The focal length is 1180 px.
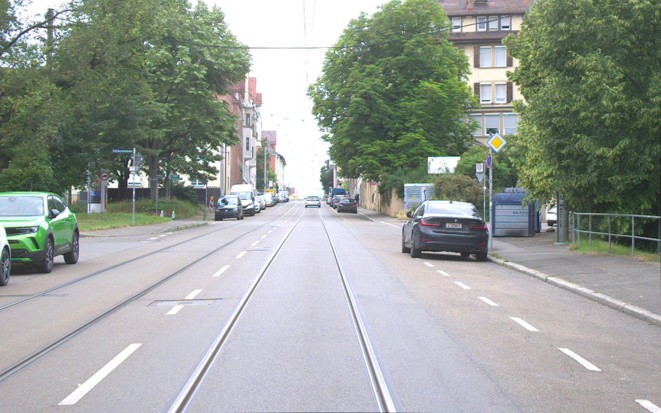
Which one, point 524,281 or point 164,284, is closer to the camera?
point 164,284

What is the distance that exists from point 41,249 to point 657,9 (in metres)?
13.3

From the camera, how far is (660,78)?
2745 centimetres

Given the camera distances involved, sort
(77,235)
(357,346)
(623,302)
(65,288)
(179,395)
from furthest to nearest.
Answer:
(77,235), (65,288), (623,302), (357,346), (179,395)

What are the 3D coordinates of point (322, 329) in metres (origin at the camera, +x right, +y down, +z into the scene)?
(-0.07, 1.38, 12.84)

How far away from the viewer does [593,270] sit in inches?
894

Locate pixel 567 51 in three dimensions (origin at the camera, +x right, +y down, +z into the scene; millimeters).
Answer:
(5301, -3310, 26102)

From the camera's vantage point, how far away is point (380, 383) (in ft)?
30.7

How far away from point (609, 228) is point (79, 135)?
89.1 feet

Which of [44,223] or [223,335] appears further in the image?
[44,223]

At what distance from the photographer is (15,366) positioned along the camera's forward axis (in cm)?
1034

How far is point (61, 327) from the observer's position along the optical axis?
13209 mm

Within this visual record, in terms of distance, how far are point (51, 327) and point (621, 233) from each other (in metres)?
22.4

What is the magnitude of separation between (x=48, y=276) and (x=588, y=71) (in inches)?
534

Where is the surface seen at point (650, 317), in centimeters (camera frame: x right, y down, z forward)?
(419, 149, 1537)

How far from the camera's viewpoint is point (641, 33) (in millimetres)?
24750

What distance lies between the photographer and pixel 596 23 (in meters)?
25.5

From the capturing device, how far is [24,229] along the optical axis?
70.5 feet

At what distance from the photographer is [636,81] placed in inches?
993

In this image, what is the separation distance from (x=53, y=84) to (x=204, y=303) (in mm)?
34723

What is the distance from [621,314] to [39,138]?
3903 centimetres

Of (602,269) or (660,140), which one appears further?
(660,140)

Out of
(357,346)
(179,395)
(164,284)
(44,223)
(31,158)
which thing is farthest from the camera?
(31,158)
